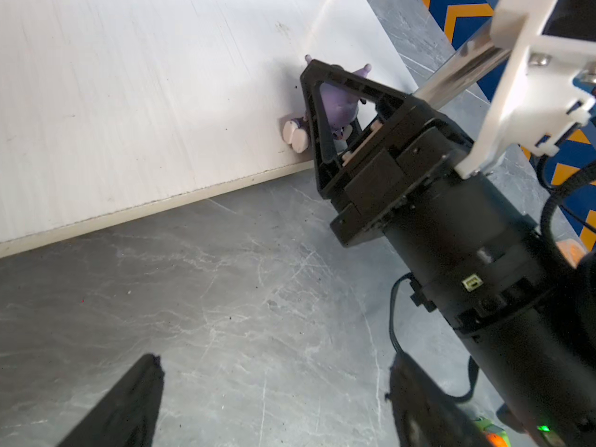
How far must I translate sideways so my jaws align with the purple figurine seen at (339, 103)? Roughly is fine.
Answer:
Looks like 4 cm right.
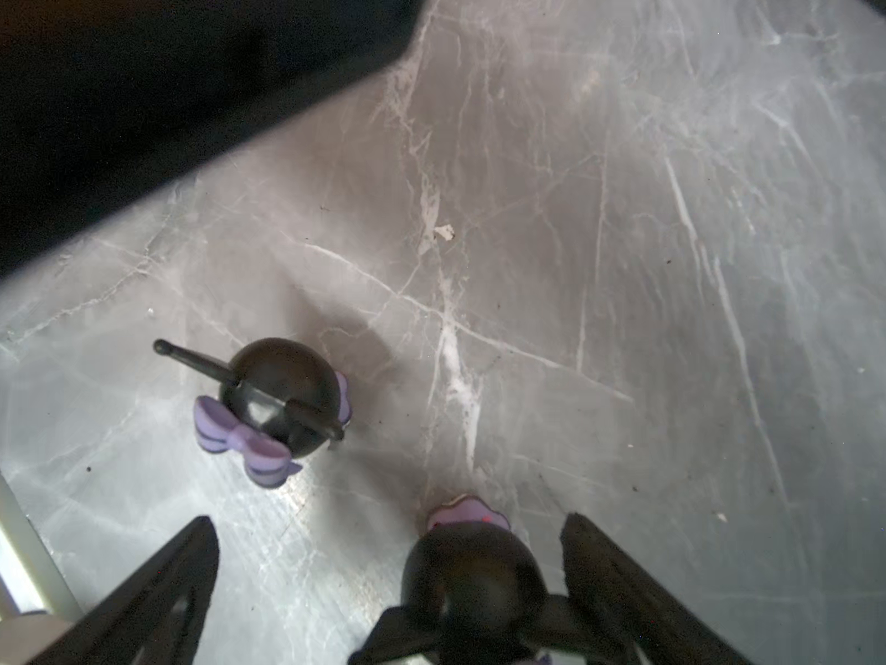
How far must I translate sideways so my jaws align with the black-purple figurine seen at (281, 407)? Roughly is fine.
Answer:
Looks like 3 cm left.
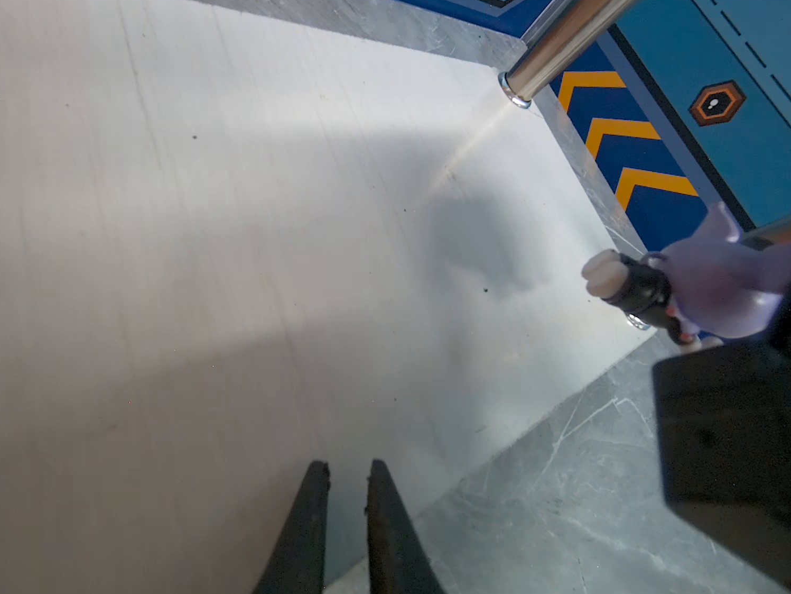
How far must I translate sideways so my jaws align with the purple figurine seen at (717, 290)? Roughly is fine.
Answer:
Looks like 12 cm right.
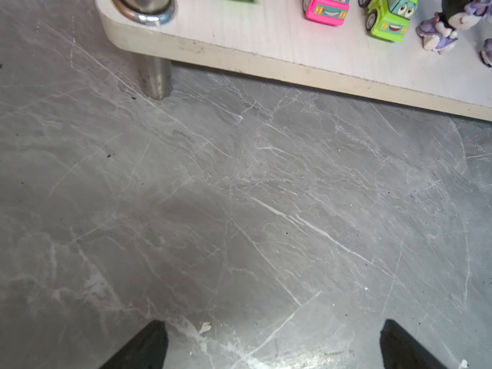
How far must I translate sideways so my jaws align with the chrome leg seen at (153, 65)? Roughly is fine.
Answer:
Looks like 8 cm left.
